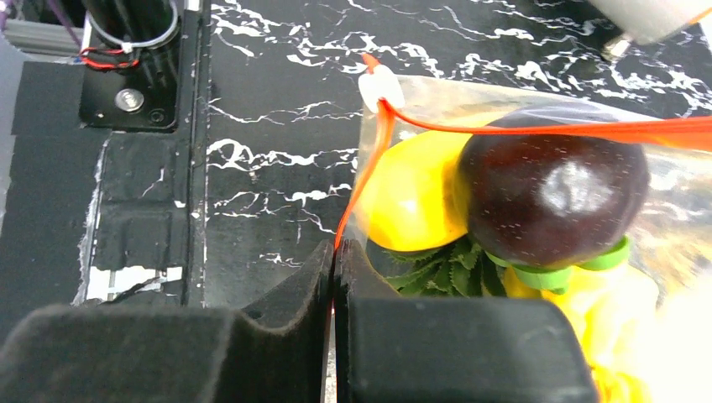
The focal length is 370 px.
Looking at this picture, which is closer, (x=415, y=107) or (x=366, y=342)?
(x=366, y=342)

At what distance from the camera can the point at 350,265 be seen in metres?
0.109

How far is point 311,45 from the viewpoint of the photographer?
35.8cm

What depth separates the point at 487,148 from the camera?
12.1cm

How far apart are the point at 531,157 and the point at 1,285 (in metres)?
0.323

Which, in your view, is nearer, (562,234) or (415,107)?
(562,234)

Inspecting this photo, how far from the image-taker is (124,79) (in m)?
0.296

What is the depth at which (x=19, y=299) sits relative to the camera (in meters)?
0.239

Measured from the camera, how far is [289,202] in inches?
12.06

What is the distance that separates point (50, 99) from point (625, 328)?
0.398 metres

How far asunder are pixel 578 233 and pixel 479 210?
0.030 meters

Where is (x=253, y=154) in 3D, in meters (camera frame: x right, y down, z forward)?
(-0.088, -0.044, 0.311)

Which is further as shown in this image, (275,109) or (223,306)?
(275,109)

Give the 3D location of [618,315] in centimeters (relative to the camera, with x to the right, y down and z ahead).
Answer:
(10.9, 4.6, 15.0)

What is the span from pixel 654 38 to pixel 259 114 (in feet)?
1.466

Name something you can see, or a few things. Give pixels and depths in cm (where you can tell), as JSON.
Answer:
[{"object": "dark purple round fruit", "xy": [550, 189], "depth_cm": 10.9}, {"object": "yellow fruit", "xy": [411, 197], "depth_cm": 15.6}, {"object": "red-orange zipper", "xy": [537, 129], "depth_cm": 11.0}, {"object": "zipper strip", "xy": [356, 197]}]

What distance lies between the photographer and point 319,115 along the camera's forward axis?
33.8 centimetres

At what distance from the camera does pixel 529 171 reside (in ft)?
0.364
